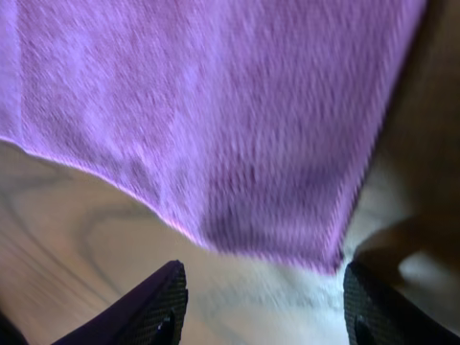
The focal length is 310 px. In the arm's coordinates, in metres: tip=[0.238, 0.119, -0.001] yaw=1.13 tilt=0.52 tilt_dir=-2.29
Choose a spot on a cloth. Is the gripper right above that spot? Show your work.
Cloth: at (207, 100)
Where the gripper would land: (282, 263)
Error right in the picture ≈ -0.029 m
Error up in the picture ≈ 0.054 m
Picture right, in the arm's axes = (cos(yaw), sin(yaw)) = (cos(1.13), sin(1.13)) = (0.427, 0.904)
Picture up, in the arm's axes = (-sin(yaw), cos(yaw)) = (-0.904, 0.427)
Move = error right × picture right + error up × picture up = -0.029 × (0.427, 0.904) + 0.054 × (-0.904, 0.427) = (-0.061, -0.003) m
Goal = tip + move = (0.238, 0.119) + (-0.061, -0.003) = (0.177, 0.116) m
Length of the move = √((-0.061)² + (-0.003)²) = 0.061 m
Lined up (within 0.02 m)? 0.061 ≥ 0.02, so no
